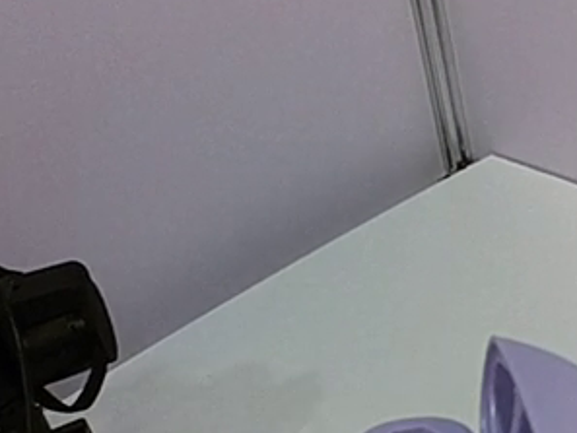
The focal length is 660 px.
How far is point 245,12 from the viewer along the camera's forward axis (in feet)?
2.371

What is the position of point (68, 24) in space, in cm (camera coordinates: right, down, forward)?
(-22.7, -19.6, 63.8)

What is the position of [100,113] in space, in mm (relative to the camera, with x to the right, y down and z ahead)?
(-200, -110, 682)

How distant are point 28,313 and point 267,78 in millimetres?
442

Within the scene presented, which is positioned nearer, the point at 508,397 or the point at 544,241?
the point at 508,397

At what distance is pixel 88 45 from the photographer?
655 millimetres

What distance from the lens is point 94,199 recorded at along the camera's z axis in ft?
2.310

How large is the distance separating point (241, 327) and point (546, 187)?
0.384 m

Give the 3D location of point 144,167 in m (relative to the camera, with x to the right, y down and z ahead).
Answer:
(-0.159, -0.055, 0.723)

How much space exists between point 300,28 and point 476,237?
12.46 inches

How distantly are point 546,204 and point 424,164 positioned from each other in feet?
0.763

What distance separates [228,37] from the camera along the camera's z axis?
724 millimetres

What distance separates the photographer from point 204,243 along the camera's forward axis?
78.2 centimetres

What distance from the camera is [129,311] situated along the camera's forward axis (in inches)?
29.83

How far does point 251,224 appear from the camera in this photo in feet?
2.639

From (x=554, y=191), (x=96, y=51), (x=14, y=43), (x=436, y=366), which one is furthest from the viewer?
(x=554, y=191)

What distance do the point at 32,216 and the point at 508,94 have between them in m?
0.562

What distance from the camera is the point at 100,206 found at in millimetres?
710

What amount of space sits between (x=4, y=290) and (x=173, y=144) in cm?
36.4

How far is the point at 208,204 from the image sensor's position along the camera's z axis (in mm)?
772

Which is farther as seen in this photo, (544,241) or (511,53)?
(511,53)

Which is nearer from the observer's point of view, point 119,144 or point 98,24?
point 98,24

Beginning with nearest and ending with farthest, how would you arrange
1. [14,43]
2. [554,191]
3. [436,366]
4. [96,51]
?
[436,366], [14,43], [96,51], [554,191]
